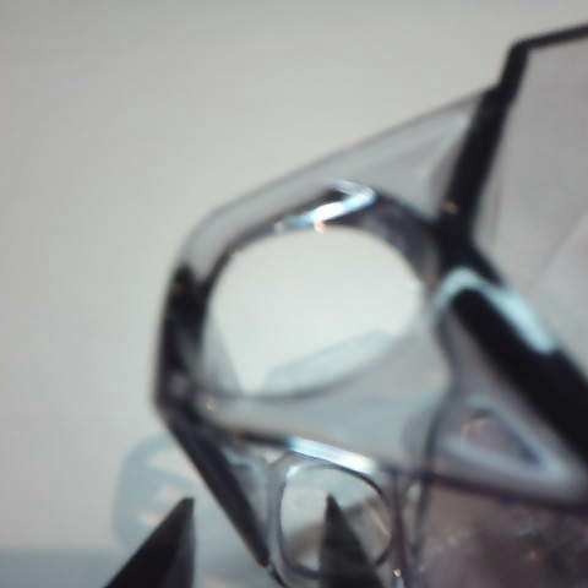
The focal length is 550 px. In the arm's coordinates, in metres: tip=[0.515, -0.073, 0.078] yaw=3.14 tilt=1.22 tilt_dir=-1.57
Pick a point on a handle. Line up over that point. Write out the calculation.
Handle: at (188, 369)
Where the gripper would land: (274, 578)
Gap right in the image ≈ -0.027 m
Gap up in the image ≈ 0.052 m
Image right, in the arm's axes = (cos(yaw), sin(yaw)) = (cos(3.14), sin(3.14)) = (-1.000, 0.002)
Image up, in the arm's axes = (-sin(yaw), cos(yaw)) = (-0.002, -1.000)
Move = gap right · image right + gap up · image up = -0.027 · (-1.000, 0.002) + 0.052 · (-0.002, -1.000) = (0.027, -0.052) m
Target = tip + move = (0.515, -0.073) + (0.027, -0.052) = (0.542, -0.125) m
Distance to move = √(0.027² + (-0.052)²) = 0.059 m
Lined up already (within 0.02 m)? 0.059 ≥ 0.02, so no
